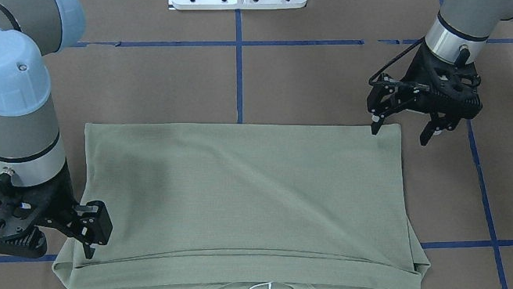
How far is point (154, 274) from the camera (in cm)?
80.2
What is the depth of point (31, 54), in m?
0.484
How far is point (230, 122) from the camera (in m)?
0.927
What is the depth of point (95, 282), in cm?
78.6
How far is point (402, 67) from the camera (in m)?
1.004
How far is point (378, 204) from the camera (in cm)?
85.6
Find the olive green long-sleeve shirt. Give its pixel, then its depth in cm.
(299, 229), 84.0 cm
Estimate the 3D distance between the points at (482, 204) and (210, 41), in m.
0.562
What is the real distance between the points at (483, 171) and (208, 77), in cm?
50.4
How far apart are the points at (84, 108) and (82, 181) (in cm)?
14.0
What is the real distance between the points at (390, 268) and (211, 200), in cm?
29.5
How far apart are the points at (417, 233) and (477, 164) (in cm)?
17.6
